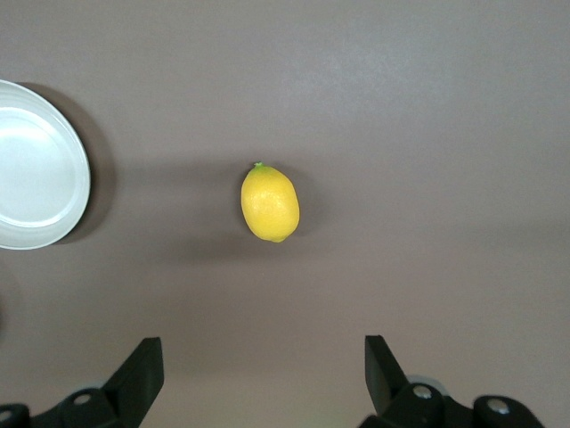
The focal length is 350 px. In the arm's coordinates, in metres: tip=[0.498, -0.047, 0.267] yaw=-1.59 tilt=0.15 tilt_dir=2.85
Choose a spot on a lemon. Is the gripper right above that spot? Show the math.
Lemon: at (270, 204)
Where the gripper would land: (282, 219)
Error right in the image ≈ -0.012 m
Error up in the image ≈ 0.016 m
Image right, in the arm's axes = (cos(yaw), sin(yaw)) = (cos(-1.59), sin(-1.59)) = (-0.019, -1.000)
Image up, in the arm's axes = (-sin(yaw), cos(yaw)) = (1.000, -0.019)
Move = error right × image right + error up × image up = -0.012 × (-0.019, -1.000) + 0.016 × (1.000, -0.019) = (0.016, 0.012) m
Target = tip + move = (0.498, -0.047) + (0.016, 0.012) = (0.514, -0.035) m
Length of the move = √(0.016² + 0.012²) = 0.02000 m
Lined up (within 0.02 m)? 0.02000 ≥ 0.02, so no
